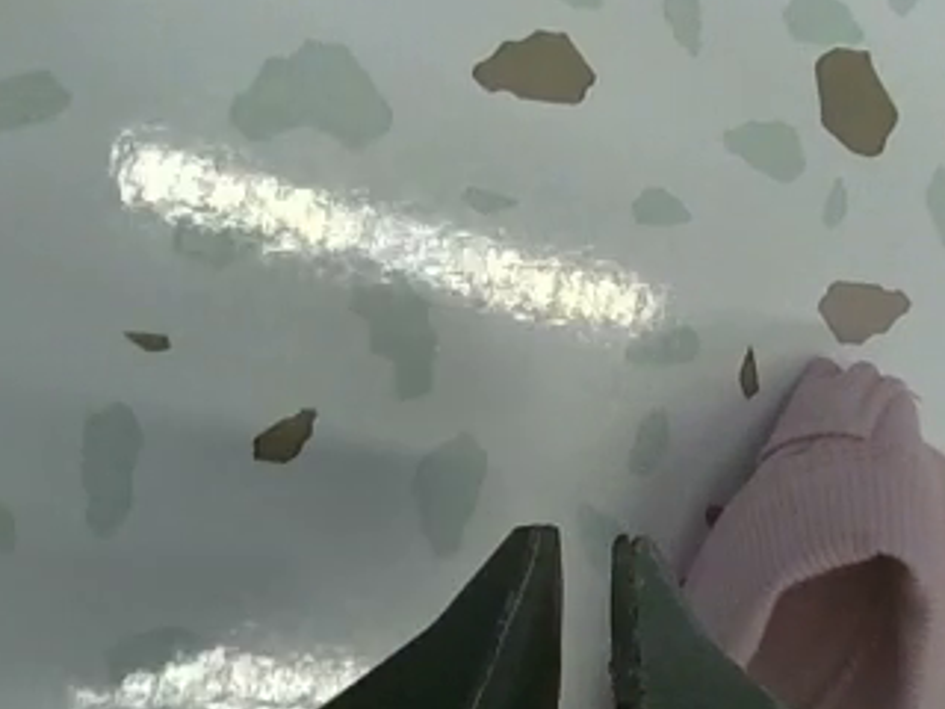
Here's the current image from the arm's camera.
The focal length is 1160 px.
Could you estimate how far the pink fabric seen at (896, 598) is from the camera? (in inches) Return JSON. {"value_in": 7.0}
Should the TCP slide left or right to align with the pink fabric? Return JSON. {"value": "right"}
